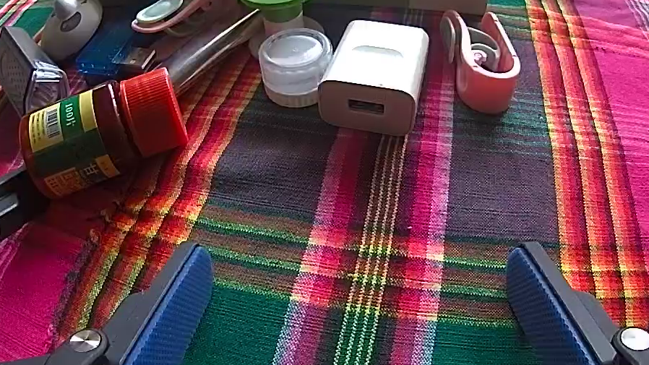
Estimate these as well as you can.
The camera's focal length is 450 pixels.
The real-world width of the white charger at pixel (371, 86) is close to 3.2cm.
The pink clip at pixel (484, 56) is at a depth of 16.0cm.
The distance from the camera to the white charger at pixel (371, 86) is 14.3cm.
